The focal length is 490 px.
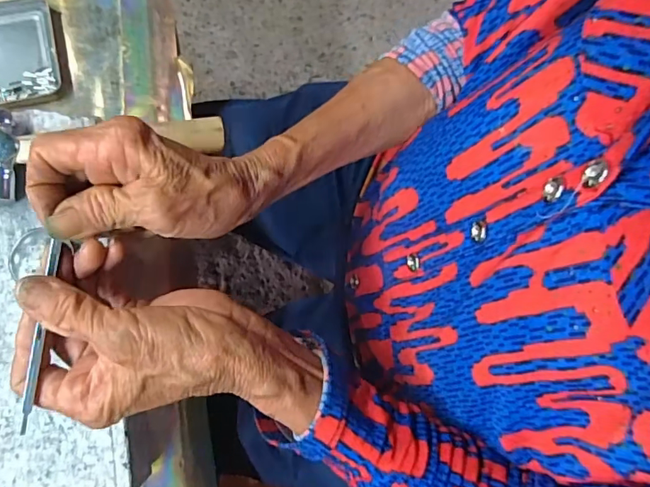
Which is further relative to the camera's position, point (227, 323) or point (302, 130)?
point (302, 130)

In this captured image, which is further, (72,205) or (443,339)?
(443,339)

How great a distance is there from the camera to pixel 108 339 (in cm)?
20.0

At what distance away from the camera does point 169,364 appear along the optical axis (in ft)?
0.686

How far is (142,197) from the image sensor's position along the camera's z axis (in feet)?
0.706

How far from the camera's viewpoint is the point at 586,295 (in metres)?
0.209

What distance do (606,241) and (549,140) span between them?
0.055m

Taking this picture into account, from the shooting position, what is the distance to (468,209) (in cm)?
28.2

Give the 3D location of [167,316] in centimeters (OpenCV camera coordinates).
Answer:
(-7.2, 3.3, 21.4)

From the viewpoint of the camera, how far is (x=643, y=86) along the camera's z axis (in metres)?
0.191

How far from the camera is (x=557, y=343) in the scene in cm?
22.3

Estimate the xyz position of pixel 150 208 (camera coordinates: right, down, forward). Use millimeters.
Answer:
(-80, -16, 214)

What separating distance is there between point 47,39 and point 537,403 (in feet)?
1.474

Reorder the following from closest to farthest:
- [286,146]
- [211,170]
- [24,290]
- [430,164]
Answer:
[24,290], [211,170], [286,146], [430,164]

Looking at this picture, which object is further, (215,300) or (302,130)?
(302,130)

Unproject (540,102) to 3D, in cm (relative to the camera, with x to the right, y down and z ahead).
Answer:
(9.2, -6.2, 23.0)

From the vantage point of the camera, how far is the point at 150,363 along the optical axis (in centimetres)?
20.7

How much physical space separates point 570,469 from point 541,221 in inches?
4.47

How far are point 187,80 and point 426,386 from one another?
334 millimetres

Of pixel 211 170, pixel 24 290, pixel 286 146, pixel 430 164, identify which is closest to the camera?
pixel 24 290

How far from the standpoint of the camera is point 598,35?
207mm

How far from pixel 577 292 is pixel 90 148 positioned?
0.705 feet

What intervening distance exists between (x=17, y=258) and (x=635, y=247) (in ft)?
0.961
